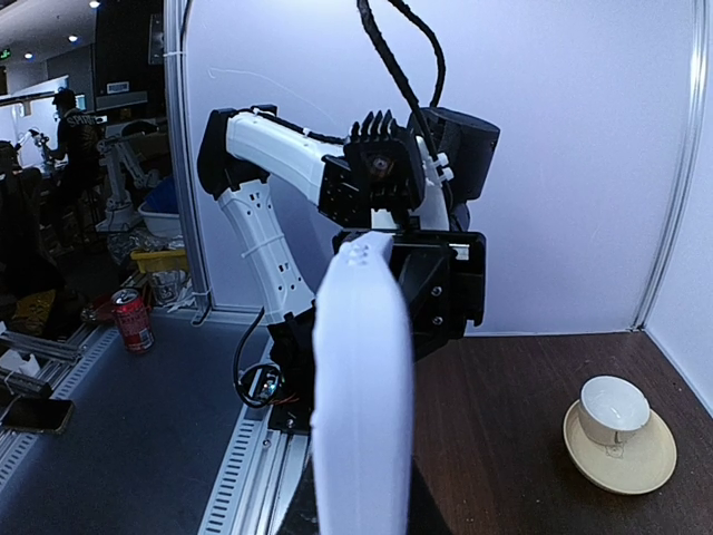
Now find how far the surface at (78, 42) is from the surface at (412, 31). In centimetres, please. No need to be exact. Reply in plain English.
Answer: The estimated distance from the surface at (78, 42) to the surface at (412, 31) is 503 centimetres.
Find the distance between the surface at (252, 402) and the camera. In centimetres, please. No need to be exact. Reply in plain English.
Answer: The surface at (252, 402) sits 54 centimetres from the camera.
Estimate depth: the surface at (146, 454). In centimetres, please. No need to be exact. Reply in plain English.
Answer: The camera sees the surface at (146, 454) at a depth of 43 centimetres.
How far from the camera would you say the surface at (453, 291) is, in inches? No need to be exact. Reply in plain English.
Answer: In camera coordinates, the surface at (453, 291) has a depth of 9 inches.
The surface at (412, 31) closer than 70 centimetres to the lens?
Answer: yep
